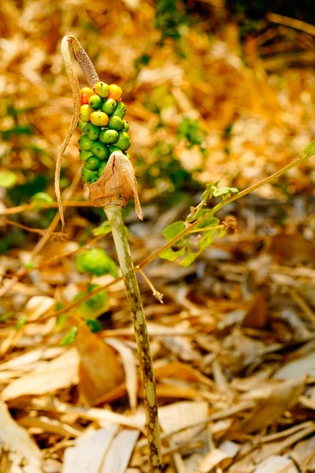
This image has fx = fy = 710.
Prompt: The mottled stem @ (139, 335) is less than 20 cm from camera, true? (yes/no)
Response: no

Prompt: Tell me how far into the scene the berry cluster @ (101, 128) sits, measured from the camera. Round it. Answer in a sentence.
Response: The berry cluster @ (101, 128) is at a depth of 37 cm.

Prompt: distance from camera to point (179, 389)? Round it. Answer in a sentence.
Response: From the viewpoint of this photo, point (179, 389) is 59 cm away.

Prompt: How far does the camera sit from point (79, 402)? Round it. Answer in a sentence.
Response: From where the picture was taken, point (79, 402) is about 59 cm away.

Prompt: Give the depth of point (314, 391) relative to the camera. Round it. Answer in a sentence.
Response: The distance between the lens and point (314, 391) is 56 cm.

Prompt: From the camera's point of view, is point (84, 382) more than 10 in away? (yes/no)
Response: yes

